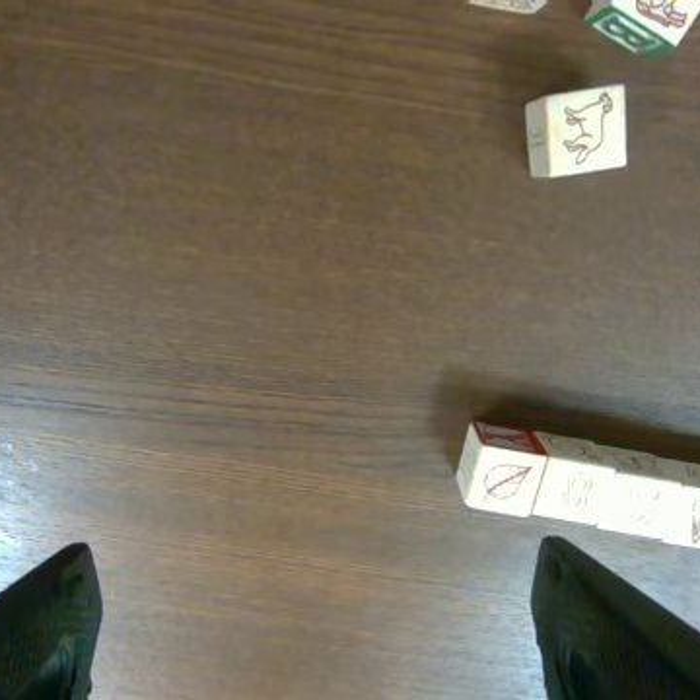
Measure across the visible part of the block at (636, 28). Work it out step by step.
Physical size ≈ 3.5 cm
Opposite edges: (592, 28), (689, 28)
Apparent size = 689 − 592 = 97 px
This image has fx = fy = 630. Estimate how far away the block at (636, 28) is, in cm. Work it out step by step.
Depth = focal length × physical size ÷ apparent size = 630 × 3.5 ÷ 97 = 22.7 cm
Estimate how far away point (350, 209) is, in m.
0.281
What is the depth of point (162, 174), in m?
0.281
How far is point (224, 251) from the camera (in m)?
0.290
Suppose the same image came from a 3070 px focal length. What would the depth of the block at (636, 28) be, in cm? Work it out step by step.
Depth = focal length × physical size ÷ apparent size = 3070 × 3.5 ÷ 97 = 110.8 cm
